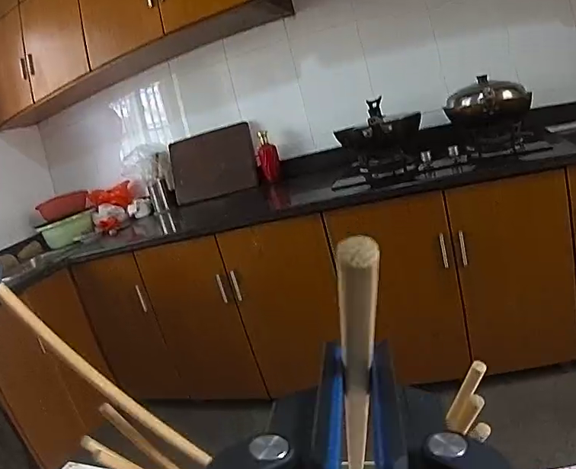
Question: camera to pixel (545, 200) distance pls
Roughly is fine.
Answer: about 1.2 m

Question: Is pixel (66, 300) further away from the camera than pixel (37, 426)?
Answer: yes

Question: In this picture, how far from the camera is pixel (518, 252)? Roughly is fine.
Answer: about 1.3 m

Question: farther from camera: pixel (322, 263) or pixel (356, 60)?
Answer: pixel (356, 60)

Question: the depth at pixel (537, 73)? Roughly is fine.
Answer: about 1.6 m

